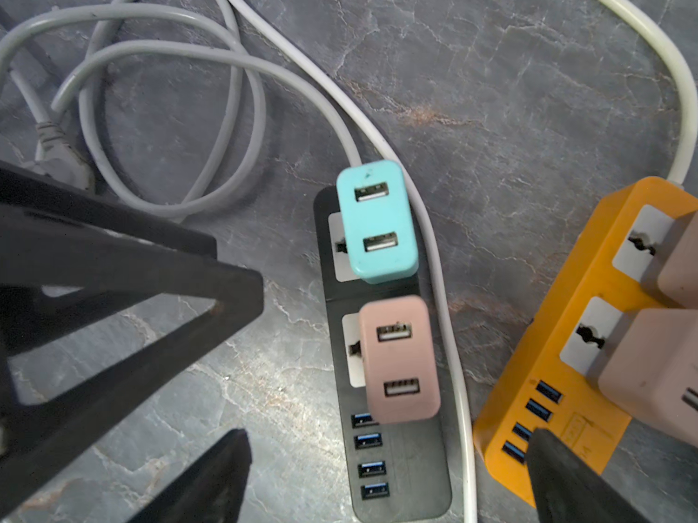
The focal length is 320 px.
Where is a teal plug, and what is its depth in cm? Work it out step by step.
Pixel: (374, 206)
Edge pixels: (364, 165), (386, 281)
Size in pixels = √((386 - 364)² + (281 - 165)²) = 118 px
True size ≈ 4.2 cm
Distance from the camera = focal length × true size / size in pixels = 320 × 4.2 / 118 = 11.4 cm
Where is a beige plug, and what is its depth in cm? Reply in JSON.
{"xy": [681, 367], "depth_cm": 10.5}
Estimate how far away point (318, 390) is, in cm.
18.7
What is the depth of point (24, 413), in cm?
7.5
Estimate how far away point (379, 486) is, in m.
0.151
